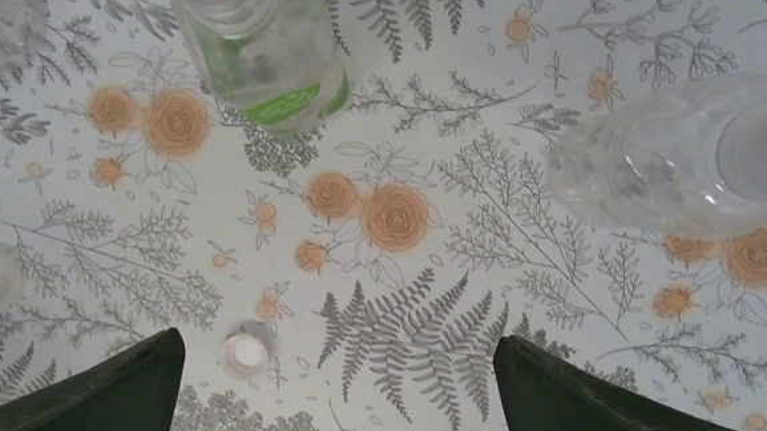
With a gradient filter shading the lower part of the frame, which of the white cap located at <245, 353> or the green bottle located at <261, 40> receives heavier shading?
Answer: The white cap.
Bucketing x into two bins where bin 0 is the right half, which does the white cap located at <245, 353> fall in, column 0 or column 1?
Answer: Column 1.
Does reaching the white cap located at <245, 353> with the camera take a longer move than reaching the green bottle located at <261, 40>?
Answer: Yes.
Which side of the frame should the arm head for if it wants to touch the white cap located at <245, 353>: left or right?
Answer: Left.
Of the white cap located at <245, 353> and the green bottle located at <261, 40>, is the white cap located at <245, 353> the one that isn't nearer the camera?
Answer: Yes.
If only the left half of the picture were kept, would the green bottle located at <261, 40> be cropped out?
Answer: No.
